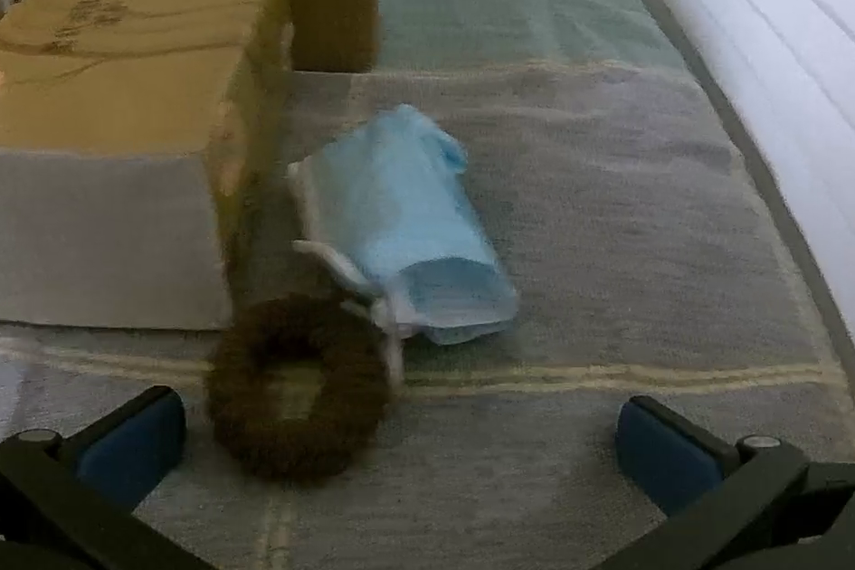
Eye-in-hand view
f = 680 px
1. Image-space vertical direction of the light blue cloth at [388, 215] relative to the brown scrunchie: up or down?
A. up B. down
A
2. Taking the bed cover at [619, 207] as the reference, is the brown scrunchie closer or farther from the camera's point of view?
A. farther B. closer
B
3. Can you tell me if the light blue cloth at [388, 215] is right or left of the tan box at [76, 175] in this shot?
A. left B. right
B
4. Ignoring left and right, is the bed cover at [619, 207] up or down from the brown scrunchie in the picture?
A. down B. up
B
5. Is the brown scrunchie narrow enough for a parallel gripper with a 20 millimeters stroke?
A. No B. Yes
A
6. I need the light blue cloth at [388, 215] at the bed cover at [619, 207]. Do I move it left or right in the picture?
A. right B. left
A
